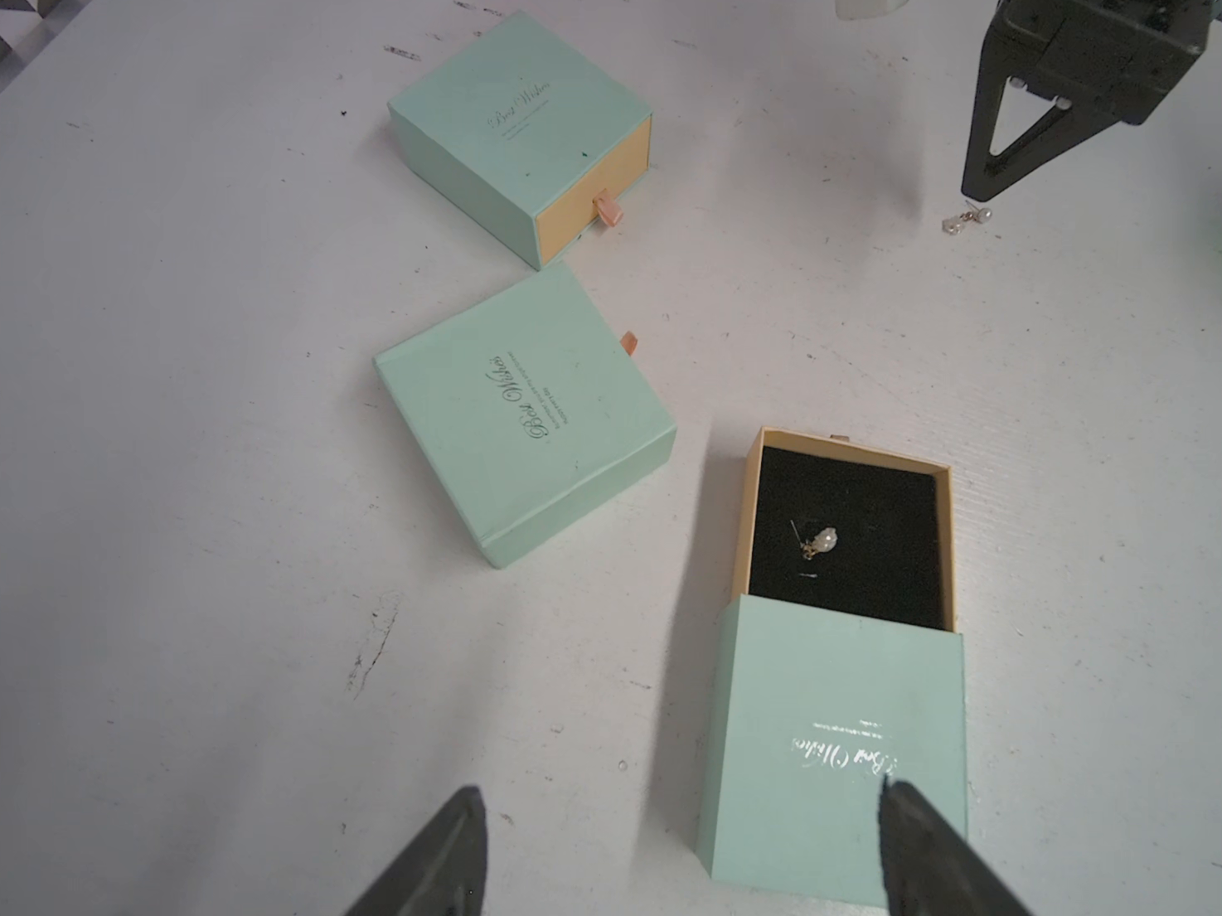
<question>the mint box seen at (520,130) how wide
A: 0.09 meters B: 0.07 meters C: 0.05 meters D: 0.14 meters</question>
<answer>A</answer>
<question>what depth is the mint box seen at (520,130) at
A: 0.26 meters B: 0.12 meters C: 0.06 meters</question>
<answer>A</answer>
